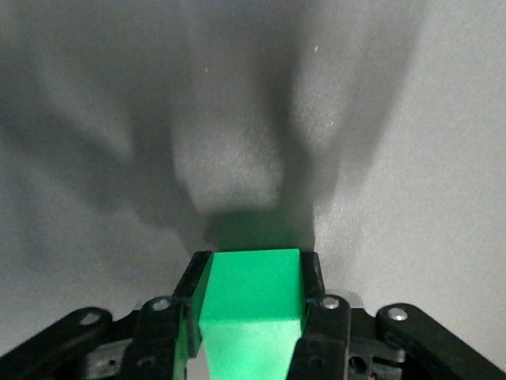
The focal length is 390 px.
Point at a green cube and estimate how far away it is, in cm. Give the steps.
Location: (252, 307)
Endpoints: (201, 314), (302, 314)
Span in the image = 302 − 201 = 101 px
Real span ≈ 3.3 cm
Depth = focal length × real span ÷ span in the image = 390 × 3.3 ÷ 101 = 12.7 cm
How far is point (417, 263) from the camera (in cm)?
16.9
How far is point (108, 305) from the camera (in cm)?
17.6
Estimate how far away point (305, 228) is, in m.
0.156
